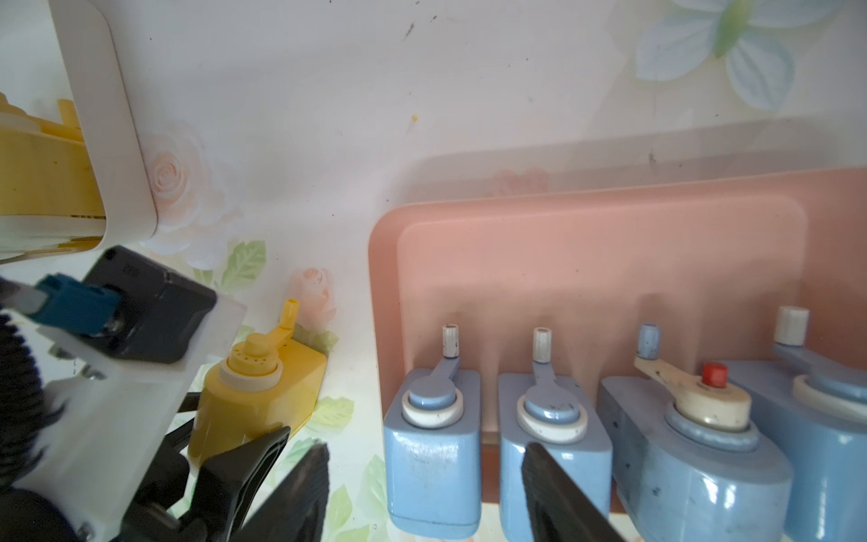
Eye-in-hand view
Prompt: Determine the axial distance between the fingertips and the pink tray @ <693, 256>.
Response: Roughly 11.7 centimeters

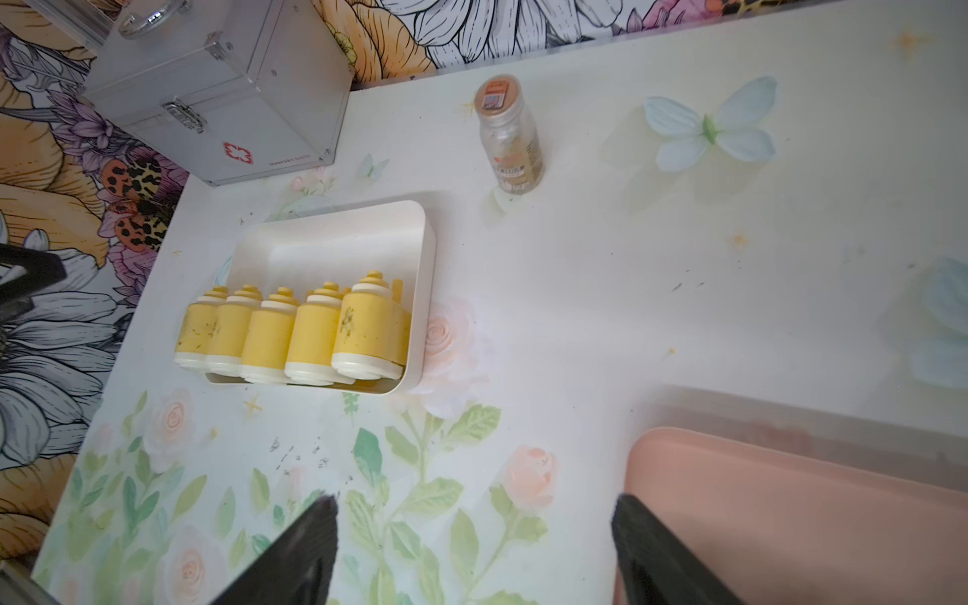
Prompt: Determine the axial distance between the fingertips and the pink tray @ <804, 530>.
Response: Roughly 7.5 centimeters

